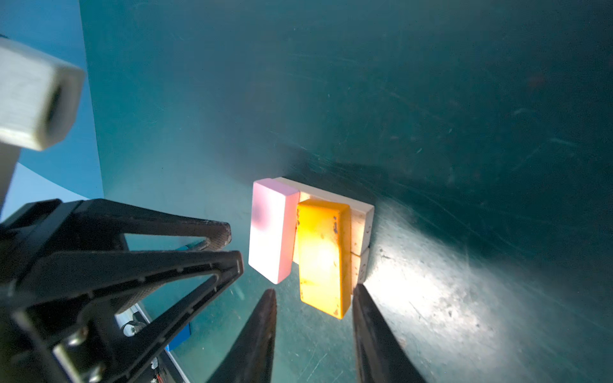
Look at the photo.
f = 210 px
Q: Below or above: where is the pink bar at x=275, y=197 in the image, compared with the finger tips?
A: The pink bar at x=275, y=197 appears above the finger tips in the image.
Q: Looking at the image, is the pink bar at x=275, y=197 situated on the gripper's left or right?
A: I'd say left.
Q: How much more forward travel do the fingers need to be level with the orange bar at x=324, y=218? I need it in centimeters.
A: About 2.8 centimeters along the axis.
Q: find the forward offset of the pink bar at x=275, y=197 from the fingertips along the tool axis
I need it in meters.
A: The pink bar at x=275, y=197 is 0.050 meters ahead.
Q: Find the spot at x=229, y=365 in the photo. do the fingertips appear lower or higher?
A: In the photo, the fingertips appear higher than the spot at x=229, y=365.
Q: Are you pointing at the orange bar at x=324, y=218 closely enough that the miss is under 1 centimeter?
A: No.
